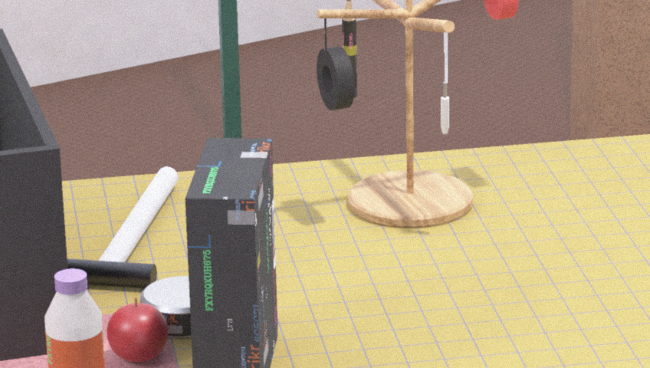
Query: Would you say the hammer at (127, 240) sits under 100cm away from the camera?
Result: no
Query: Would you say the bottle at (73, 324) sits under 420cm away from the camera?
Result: yes
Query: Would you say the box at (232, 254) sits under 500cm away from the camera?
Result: yes
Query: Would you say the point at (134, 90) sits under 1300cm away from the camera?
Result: yes
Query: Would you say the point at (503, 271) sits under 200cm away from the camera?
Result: no
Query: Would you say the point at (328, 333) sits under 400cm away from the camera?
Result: yes
